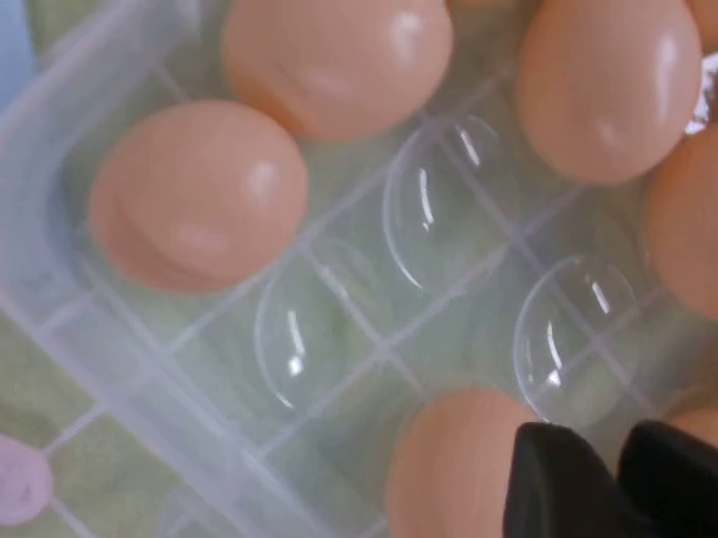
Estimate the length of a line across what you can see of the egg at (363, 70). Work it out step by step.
True span ~ 5.2 cm
Endpoints: (225, 70), (445, 70)
Span in the image = 445 - 225 = 220 px
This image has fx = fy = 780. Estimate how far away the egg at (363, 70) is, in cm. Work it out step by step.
Distance = focal length * true span / span in the image = 780 * 5.2 / 220 = 18.4 cm
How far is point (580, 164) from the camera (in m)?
0.200
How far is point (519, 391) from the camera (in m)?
0.228
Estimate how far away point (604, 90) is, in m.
0.189
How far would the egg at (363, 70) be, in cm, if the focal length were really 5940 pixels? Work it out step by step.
Distance = focal length * true span / span in the image = 5940 * 5.2 / 220 = 140.4 cm
